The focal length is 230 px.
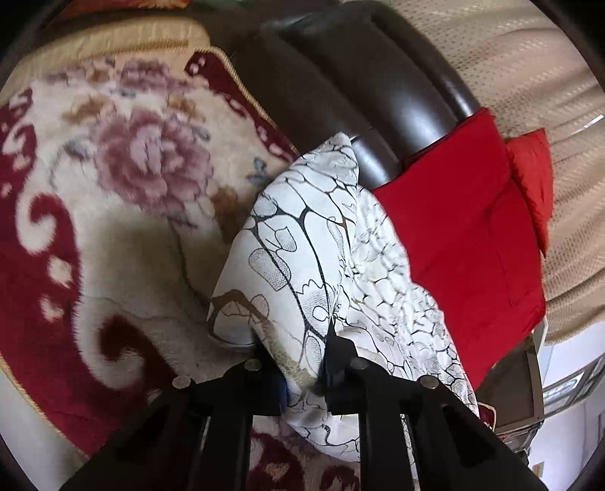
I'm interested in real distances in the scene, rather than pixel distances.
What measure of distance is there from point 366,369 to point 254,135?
320 mm

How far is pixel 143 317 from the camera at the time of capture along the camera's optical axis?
116 mm

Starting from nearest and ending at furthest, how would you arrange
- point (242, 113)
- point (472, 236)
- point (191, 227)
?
point (191, 227)
point (242, 113)
point (472, 236)

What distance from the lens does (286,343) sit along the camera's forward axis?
8.8 cm

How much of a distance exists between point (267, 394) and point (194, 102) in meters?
0.321

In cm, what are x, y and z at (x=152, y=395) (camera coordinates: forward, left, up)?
(9.8, 8.7, -7.9)

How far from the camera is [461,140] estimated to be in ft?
1.309

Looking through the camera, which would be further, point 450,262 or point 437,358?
point 450,262

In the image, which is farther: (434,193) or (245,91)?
(434,193)

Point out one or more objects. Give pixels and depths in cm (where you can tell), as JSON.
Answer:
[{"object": "beige knitted cover", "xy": [529, 76]}, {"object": "folded red cloth", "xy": [464, 230], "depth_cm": 46.1}]

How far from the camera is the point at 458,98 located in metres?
0.385

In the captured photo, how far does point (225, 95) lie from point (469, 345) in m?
0.867

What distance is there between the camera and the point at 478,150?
40.1 cm

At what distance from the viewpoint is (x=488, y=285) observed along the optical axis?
50.6cm

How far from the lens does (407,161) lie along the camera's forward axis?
435 millimetres

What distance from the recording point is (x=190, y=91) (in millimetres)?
230

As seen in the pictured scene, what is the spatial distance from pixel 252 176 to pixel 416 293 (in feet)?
1.011

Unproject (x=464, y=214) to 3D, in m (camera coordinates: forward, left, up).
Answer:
(0.448, -0.389, 0.109)
